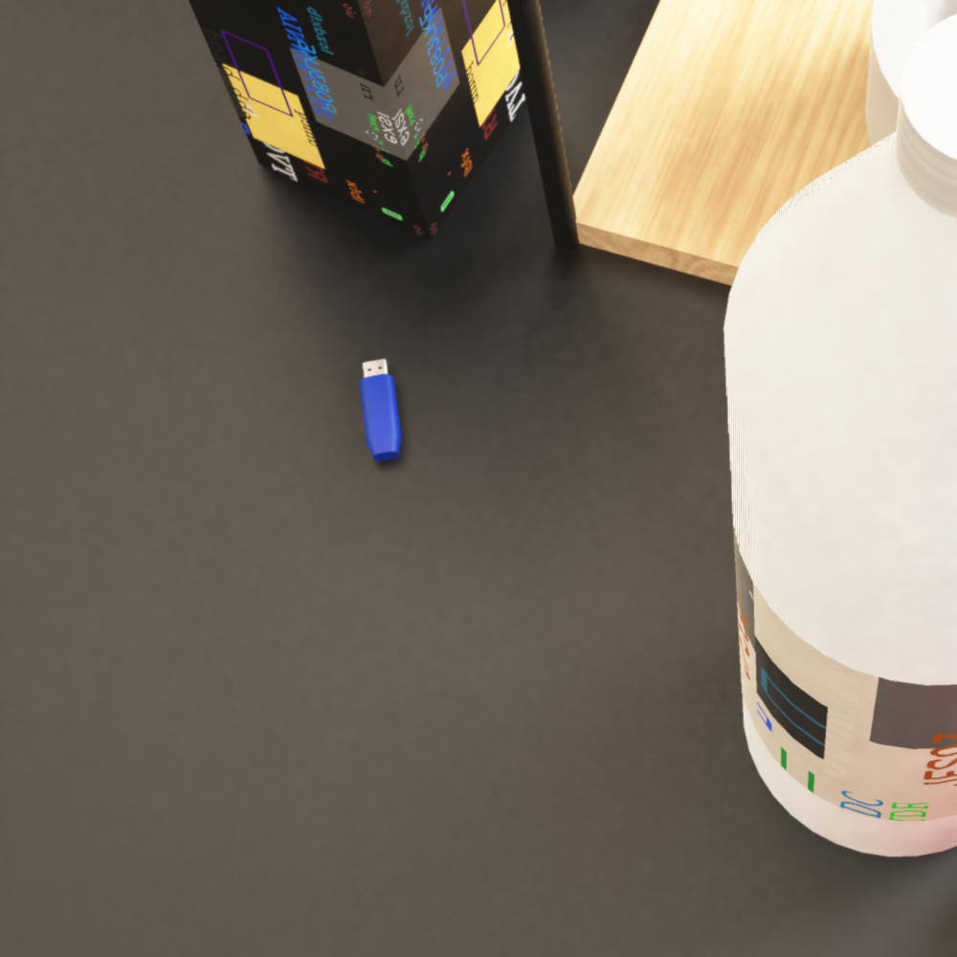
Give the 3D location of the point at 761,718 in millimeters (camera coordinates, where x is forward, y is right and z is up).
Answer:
(517, 76, -64)

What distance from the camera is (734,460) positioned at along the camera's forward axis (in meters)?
0.397

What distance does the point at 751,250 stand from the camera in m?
0.376

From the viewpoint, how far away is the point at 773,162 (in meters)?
0.644

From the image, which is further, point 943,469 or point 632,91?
point 632,91

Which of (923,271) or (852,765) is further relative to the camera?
(852,765)

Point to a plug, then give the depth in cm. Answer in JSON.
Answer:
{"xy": [380, 411], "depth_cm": 63.1}

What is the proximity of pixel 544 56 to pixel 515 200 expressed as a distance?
109mm

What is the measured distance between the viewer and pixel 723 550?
1.977 feet

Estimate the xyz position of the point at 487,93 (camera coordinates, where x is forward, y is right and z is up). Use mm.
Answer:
(653, 3, 131)

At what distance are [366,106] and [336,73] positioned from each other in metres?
0.015

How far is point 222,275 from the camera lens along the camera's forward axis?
0.672 m

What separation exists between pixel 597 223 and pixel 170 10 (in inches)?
7.78

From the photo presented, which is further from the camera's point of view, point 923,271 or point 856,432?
point 856,432

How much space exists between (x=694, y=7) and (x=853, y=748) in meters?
0.308

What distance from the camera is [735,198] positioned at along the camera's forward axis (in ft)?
2.099

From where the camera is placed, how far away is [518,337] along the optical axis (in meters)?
0.645

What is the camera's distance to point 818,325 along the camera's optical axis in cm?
33.9
